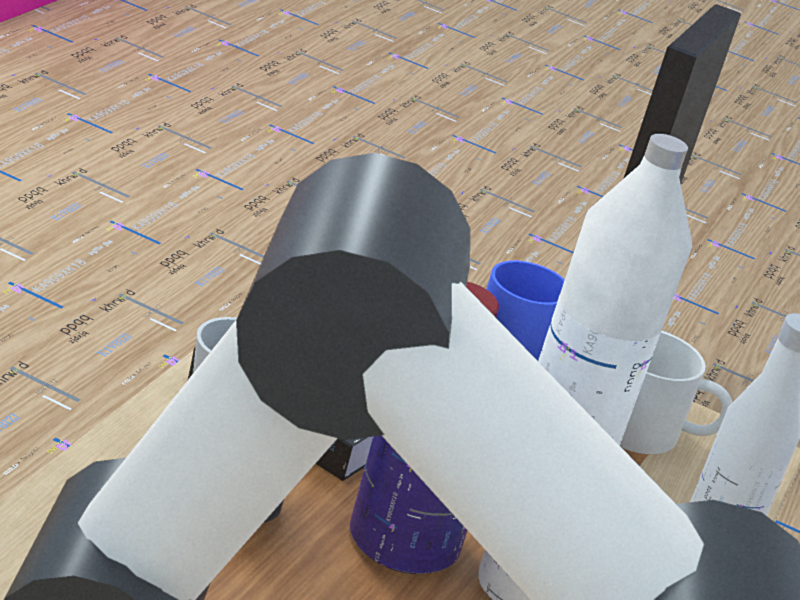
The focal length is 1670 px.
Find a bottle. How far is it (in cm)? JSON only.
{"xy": [621, 288], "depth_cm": 131.3}
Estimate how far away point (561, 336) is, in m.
1.36
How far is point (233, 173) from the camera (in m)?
3.41
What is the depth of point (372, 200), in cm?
82.1
